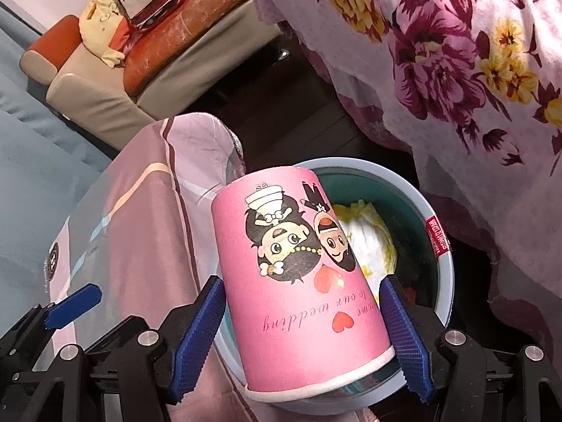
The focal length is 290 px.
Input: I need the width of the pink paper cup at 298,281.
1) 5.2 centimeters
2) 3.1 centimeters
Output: 1
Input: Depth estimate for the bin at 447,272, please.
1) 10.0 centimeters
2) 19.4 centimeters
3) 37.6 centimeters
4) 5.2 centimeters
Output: 2
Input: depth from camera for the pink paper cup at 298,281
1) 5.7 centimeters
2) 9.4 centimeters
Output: 2
